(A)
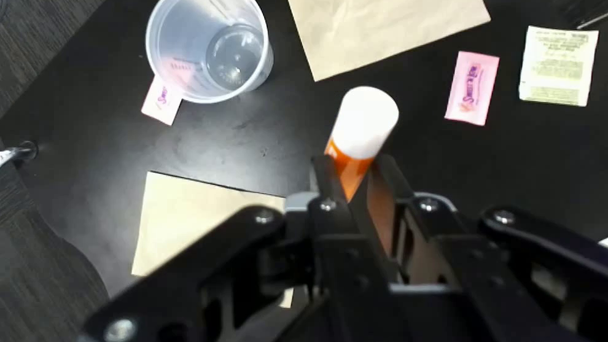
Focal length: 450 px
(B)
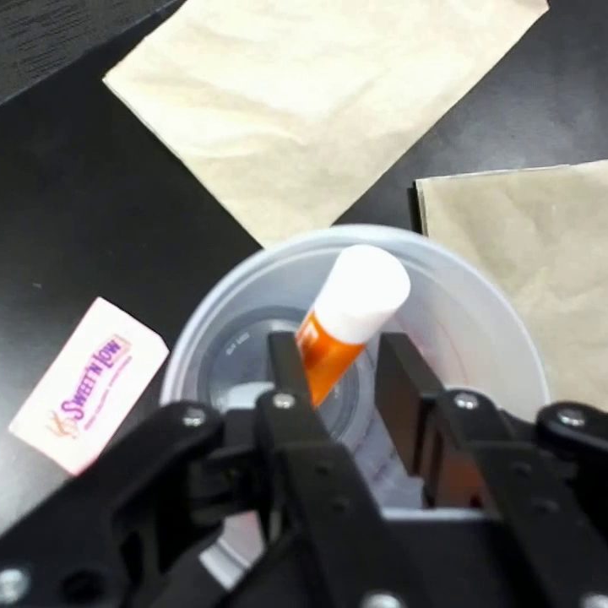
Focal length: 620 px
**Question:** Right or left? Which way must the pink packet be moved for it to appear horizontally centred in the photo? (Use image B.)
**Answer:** right

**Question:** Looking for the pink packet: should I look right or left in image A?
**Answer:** right

